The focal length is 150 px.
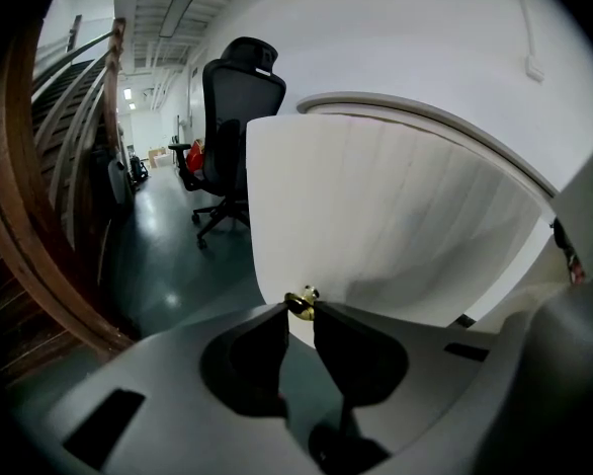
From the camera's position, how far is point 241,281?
30.40 inches

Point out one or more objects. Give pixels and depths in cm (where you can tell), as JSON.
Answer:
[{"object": "white wall", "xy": [408, 44]}, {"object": "black office chair", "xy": [231, 102], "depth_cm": 54.4}, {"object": "small brass knob", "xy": [301, 303]}]

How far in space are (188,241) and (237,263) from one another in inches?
17.17

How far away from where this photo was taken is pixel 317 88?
665 mm

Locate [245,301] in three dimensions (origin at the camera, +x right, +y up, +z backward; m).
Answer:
(-0.243, -0.305, -0.683)

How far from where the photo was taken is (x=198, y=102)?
5.439 ft

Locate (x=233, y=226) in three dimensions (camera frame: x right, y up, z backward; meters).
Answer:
(-0.508, 0.087, -1.172)

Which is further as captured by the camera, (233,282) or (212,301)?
(233,282)

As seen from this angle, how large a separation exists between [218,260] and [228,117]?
78.8 centimetres

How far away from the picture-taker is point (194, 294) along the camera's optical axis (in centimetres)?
65.8

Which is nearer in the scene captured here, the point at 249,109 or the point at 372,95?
the point at 372,95

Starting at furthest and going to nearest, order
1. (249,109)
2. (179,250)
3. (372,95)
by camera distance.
(179,250) → (249,109) → (372,95)

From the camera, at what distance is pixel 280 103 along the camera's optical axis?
0.757 m

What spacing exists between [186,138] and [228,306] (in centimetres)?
354.6

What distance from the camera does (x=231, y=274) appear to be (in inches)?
31.17

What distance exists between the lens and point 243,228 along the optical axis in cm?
116.1

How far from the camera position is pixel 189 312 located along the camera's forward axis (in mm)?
579

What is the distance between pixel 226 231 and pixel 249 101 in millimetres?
869
